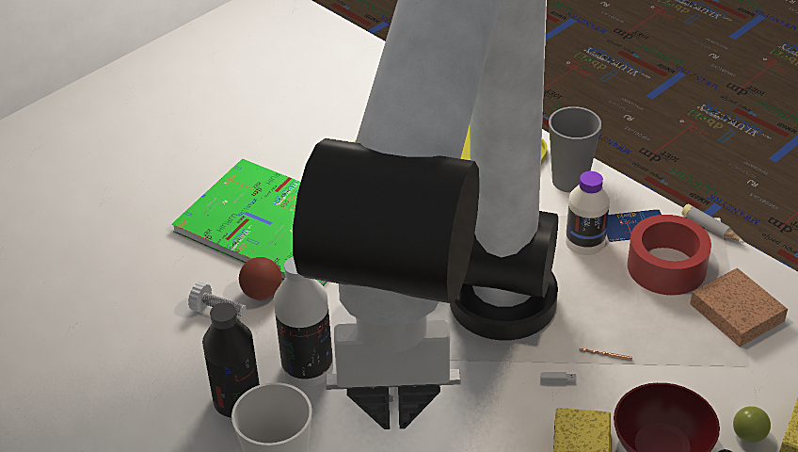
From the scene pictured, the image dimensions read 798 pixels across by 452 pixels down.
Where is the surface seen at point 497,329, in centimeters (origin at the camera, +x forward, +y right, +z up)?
(164.6, 12.4, -13.0)

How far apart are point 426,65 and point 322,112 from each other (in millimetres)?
1047

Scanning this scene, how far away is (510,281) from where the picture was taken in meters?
1.607

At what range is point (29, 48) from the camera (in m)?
2.004

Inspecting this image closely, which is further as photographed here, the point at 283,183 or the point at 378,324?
the point at 283,183

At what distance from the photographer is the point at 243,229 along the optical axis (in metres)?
1.808

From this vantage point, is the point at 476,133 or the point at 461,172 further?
the point at 476,133

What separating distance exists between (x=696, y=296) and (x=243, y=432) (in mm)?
611

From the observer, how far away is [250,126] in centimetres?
200.2

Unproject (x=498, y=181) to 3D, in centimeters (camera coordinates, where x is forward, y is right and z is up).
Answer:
(149.0, 11.3, 5.1)

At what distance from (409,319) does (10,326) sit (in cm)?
87.9

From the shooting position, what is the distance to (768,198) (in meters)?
3.149

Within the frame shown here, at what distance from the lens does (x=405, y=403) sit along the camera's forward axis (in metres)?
1.087

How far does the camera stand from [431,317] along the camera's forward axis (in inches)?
66.76

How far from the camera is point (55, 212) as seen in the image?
6.121 ft

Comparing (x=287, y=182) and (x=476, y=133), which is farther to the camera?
(x=287, y=182)

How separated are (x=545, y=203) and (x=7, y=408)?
2.542ft

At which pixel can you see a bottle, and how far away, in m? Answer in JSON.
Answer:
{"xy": [229, 358], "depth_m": 1.509}
